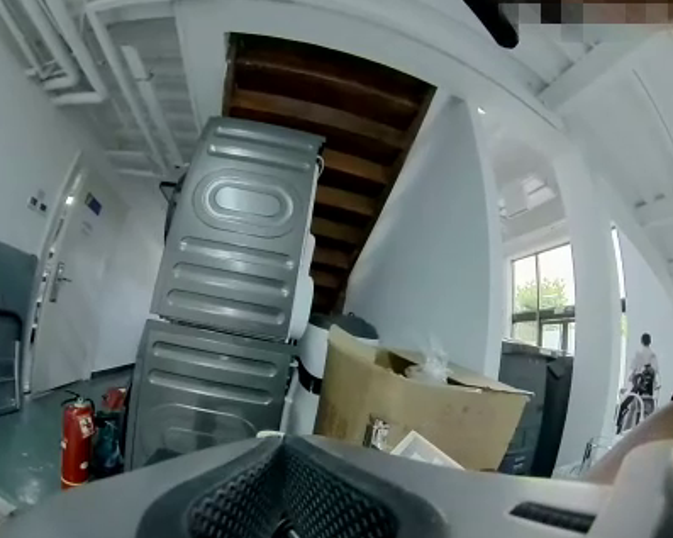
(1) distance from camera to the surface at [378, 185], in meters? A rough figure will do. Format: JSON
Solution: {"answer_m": 1.86}
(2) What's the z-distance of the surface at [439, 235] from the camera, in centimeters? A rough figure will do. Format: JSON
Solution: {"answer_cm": 144}
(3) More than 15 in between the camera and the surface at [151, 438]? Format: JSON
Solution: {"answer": true}
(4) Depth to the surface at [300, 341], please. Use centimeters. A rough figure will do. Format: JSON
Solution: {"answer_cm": 147}
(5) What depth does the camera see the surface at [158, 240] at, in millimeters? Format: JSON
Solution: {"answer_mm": 2590}
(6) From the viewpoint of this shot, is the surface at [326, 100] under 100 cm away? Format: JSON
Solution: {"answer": false}
